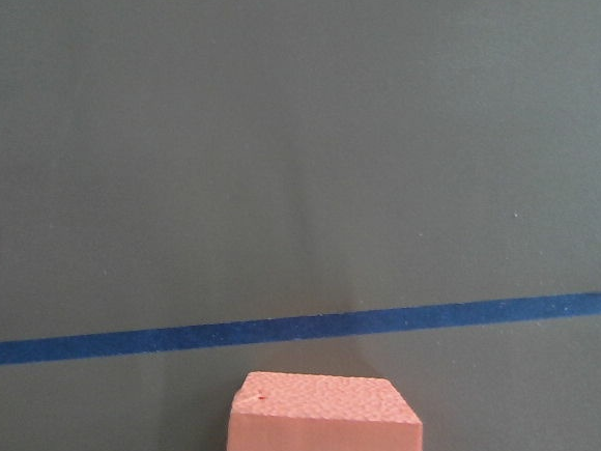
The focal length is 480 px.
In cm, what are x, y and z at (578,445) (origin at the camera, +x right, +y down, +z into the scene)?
(11.7, 9.2, 20.1)

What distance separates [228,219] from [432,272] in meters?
0.092

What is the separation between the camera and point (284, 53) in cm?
22.1

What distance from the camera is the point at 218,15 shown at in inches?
8.77

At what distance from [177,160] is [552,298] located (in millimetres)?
175

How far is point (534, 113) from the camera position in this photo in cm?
21.7

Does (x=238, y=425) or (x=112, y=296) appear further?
(x=112, y=296)

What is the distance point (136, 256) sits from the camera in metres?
0.211

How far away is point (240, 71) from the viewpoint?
0.721 feet

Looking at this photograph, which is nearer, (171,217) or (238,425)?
(238,425)

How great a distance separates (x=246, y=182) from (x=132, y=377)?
0.096 metres

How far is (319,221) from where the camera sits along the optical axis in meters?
0.212

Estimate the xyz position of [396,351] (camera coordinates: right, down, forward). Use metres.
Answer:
(0.041, 0.054, 0.206)

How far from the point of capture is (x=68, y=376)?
205 millimetres

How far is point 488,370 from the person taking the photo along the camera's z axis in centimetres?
20.5

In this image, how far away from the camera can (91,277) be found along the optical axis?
0.689 ft

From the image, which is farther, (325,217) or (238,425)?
(325,217)

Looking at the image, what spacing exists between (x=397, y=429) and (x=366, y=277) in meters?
0.075

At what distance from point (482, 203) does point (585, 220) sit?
0.047m

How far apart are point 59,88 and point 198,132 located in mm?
67

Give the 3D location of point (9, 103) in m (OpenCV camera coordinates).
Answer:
(-0.132, -0.055, 0.219)
